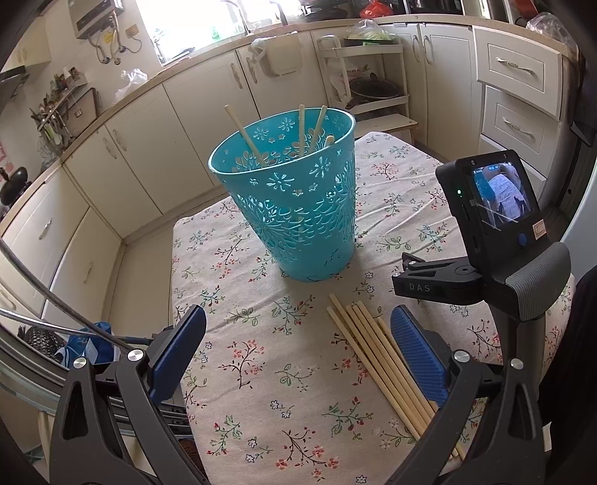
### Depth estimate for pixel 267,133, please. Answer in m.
~0.239 m.

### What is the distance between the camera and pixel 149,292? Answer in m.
~0.947 m.

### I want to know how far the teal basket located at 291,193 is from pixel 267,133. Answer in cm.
~12.2 cm.

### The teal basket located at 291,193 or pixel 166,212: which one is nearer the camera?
The teal basket located at 291,193.

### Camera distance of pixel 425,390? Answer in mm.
~67 mm.

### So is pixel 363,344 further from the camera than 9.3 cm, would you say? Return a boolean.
True

